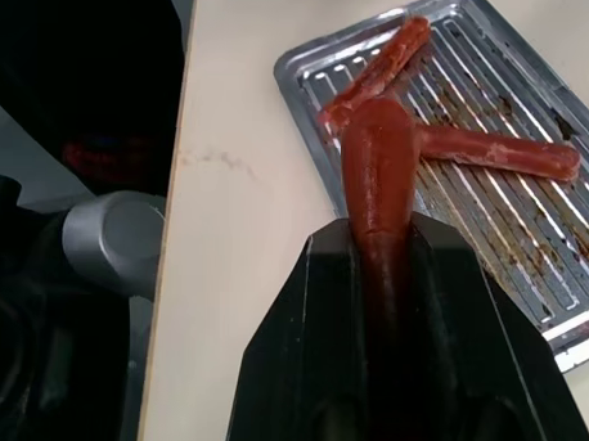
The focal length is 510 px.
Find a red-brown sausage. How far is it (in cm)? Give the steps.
Position in the image: (557, 162)
Endpoints: (495, 168), (500, 135)
Span in the image = sqrt((500 - 495)^2 + (168 - 135)^2) = 33 px
True span: about 1.6 cm
Distance = focal length * true span / span in the image = 510 * 1.6 / 33 = 24.7 cm
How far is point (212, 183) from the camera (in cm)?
28.9
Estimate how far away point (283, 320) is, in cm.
6.6
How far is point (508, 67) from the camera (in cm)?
28.2
